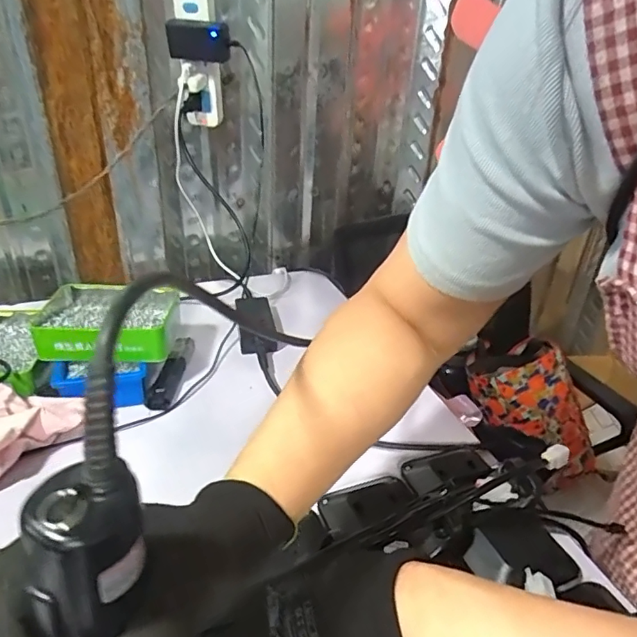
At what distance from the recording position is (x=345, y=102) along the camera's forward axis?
0.929 m

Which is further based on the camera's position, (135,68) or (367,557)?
(135,68)

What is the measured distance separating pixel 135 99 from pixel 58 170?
167mm

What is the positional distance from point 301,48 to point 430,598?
81.7 centimetres

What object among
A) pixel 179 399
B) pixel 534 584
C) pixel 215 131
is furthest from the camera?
pixel 215 131

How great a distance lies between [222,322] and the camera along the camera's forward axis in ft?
2.526

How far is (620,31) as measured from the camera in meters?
0.202

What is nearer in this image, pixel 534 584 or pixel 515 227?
pixel 515 227

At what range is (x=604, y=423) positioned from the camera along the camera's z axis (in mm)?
1482

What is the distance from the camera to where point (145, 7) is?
28.10 inches

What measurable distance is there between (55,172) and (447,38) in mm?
706

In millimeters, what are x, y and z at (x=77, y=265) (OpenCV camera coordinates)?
(-411, -91, 864)

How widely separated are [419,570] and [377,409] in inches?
3.91

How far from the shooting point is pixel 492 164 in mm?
268

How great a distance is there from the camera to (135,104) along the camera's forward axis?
30.58 inches

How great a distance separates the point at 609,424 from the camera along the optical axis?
147.2cm

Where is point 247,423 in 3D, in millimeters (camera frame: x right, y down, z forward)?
(-89, 131, 638)

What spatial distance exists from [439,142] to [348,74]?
0.242 meters

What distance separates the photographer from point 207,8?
0.715m

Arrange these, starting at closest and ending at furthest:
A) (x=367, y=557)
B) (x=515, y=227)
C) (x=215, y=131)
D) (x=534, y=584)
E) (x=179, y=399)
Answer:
(x=515, y=227) < (x=367, y=557) < (x=534, y=584) < (x=179, y=399) < (x=215, y=131)

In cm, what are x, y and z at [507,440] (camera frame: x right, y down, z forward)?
(33.5, 21.5, 89.5)

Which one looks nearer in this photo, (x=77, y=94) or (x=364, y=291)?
(x=364, y=291)

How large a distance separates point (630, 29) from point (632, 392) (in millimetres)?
1544
